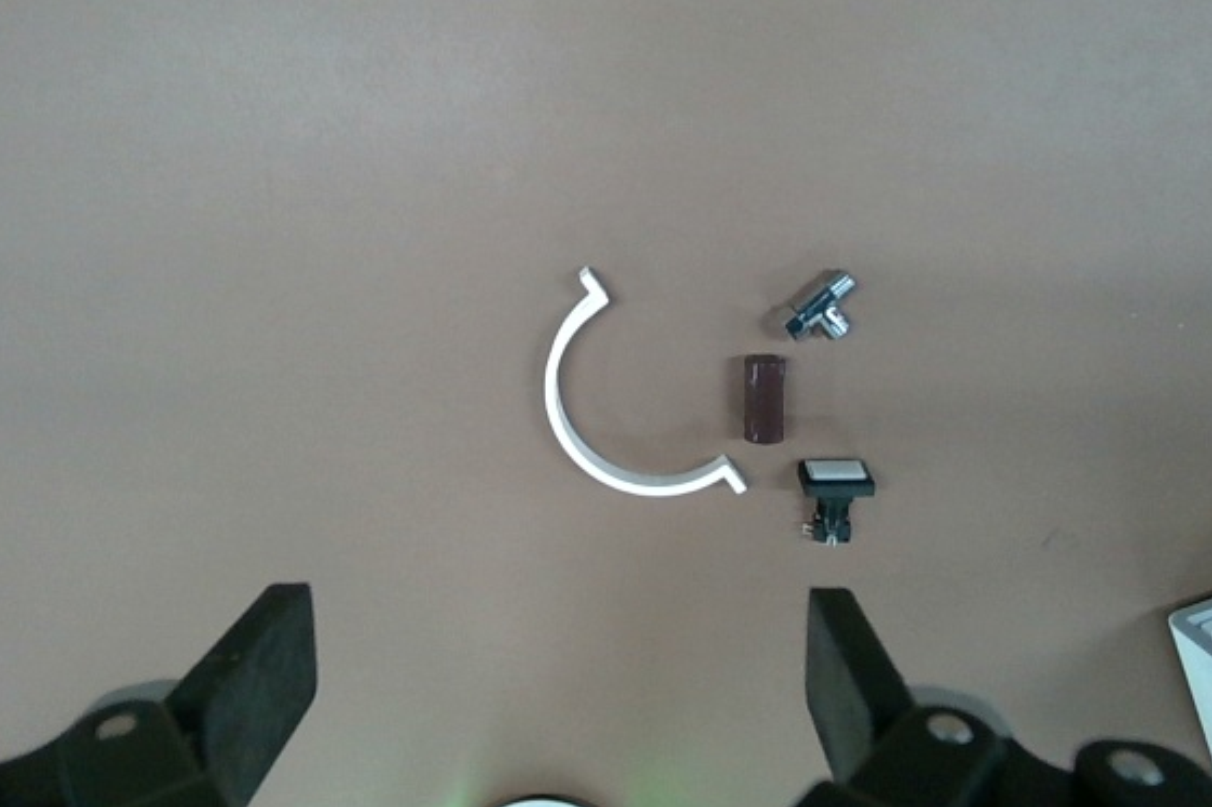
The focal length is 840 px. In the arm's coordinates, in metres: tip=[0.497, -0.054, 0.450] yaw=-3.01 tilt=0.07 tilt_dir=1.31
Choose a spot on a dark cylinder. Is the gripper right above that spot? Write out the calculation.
Dark cylinder: at (762, 368)
Spot straight below the gripper: (614, 311)
Gap right in the image ≈ 0.105 m
Gap up in the image ≈ -0.040 m
Image right, in the arm's axes = (cos(yaw), sin(yaw)) = (cos(-3.01), sin(-3.01)) = (-0.991, -0.131)
Image up, in the arm's axes = (-sin(yaw), cos(yaw)) = (0.131, -0.991)
Move = gap right × image right + gap up × image up = 0.105 × (-0.991, -0.131) + (-0.040) × (0.131, -0.991) = (-0.109, 0.026) m
Goal = tip + move = (0.497, -0.054) + (-0.109, 0.026) = (0.388, -0.028) m
Length of the move = √((-0.109)² + 0.026²) = 0.112 m
Lined up (within 0.02 m)? 0.112 ≥ 0.02, so no
